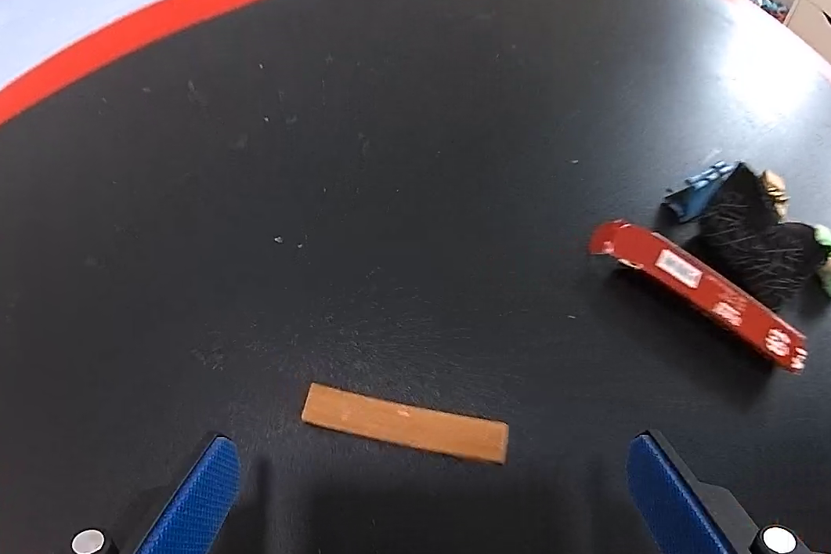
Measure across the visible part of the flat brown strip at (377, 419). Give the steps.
Physical size ≈ 6.2 cm
Edge pixels: (304, 404), (507, 446)
Size in pixels = sqrt((507 - 304)^2 + (446 - 404)^2) = 207 px
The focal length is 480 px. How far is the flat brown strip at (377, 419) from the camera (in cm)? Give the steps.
Depth = focal length * physical size / size in pixels = 480 * 6.2 / 207 = 14.4 cm
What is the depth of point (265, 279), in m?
0.163
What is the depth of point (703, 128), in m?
0.223
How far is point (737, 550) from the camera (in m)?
0.064
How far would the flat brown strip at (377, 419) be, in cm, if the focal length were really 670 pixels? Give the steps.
Depth = focal length * physical size / size in pixels = 670 * 6.2 / 207 = 20.1 cm
